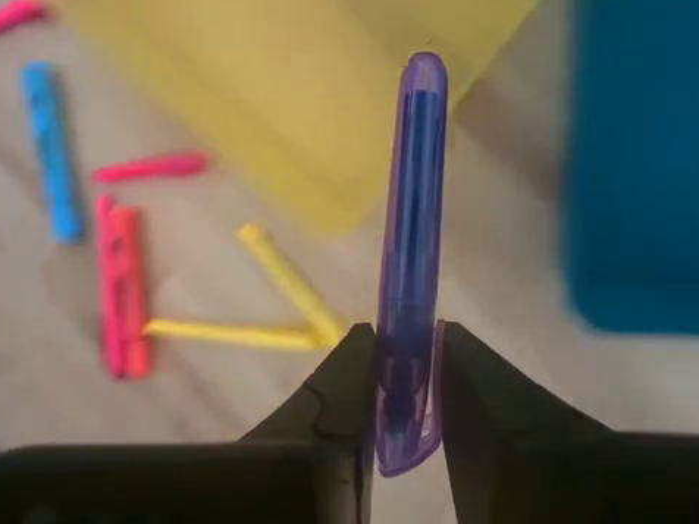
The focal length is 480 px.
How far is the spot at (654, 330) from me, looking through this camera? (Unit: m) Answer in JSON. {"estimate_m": 0.213}
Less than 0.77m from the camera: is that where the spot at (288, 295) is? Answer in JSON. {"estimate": true}
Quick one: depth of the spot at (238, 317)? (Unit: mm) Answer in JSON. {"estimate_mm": 332}
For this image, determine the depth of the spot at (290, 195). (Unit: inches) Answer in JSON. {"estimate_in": 12.2}
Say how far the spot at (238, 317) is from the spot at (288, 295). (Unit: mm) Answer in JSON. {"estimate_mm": 41}
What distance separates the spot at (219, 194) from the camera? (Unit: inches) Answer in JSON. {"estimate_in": 12.6}
